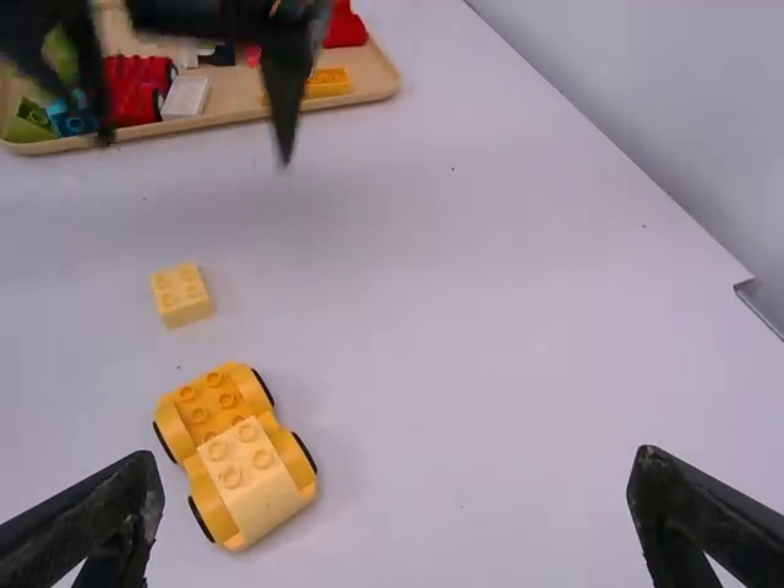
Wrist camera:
[request] Which is the more faraway one, the loose block at (183, 295) or the car at (235, 455)?
[reply] loose block
[request] open gripper how much for the loose block at (183, 295)? I need it in metres. Just the number.
[reply] 0.033
